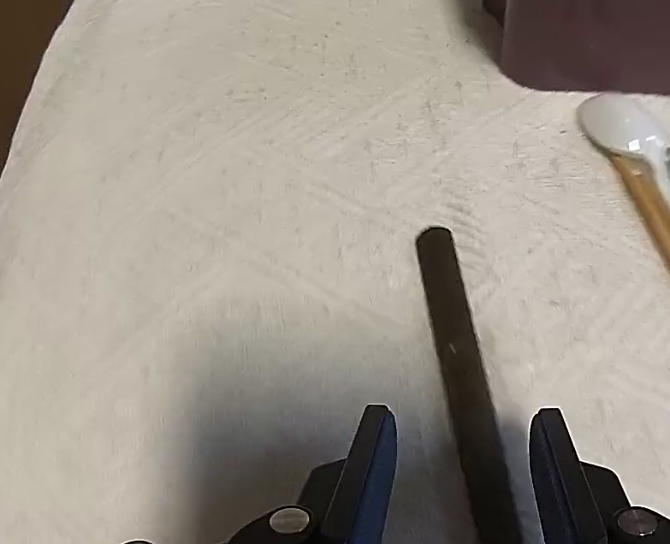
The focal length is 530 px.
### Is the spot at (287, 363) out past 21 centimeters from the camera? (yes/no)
No

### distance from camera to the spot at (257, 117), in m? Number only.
0.201

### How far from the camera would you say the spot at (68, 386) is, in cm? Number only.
15.7

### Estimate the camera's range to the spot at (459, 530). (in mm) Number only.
122

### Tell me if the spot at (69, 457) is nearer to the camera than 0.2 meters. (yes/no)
Yes

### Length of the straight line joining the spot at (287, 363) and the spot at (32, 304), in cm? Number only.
10.4

